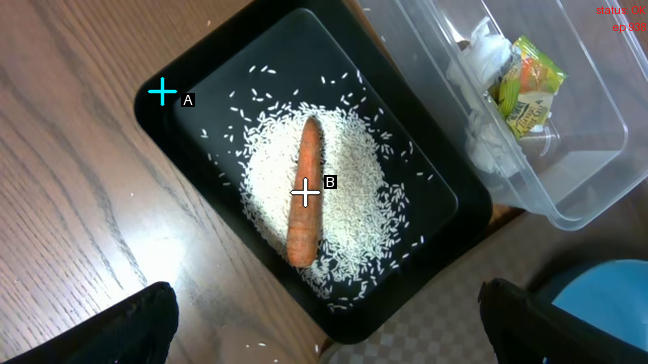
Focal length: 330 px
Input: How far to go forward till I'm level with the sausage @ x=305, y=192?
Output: 17.8 centimeters.
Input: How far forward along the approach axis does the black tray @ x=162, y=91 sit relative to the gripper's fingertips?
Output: 19.7 centimeters.
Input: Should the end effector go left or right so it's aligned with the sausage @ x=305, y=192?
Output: Left.
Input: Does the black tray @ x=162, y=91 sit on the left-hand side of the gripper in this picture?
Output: Yes.
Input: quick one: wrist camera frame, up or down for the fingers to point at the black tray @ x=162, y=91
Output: Up.
